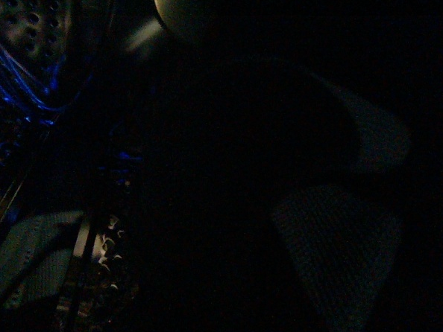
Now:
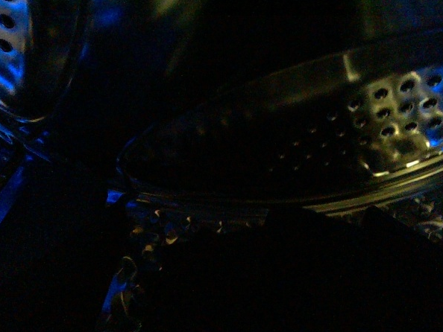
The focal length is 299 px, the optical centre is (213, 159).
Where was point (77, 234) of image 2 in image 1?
on the gripper
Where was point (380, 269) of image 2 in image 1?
on the gripper
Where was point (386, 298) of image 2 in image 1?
on the gripper
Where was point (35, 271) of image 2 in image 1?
on the gripper
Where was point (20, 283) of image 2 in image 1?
on the gripper
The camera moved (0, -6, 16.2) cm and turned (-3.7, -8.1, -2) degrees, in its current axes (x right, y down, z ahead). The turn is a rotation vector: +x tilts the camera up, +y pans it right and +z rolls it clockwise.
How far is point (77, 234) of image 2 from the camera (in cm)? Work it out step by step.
In image 1: it moves with the camera, so can't triangulate
Depth ≈ 7.9 cm
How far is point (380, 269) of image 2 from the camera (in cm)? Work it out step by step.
In image 1: it moves with the camera, so can't triangulate
Depth ≈ 9.2 cm
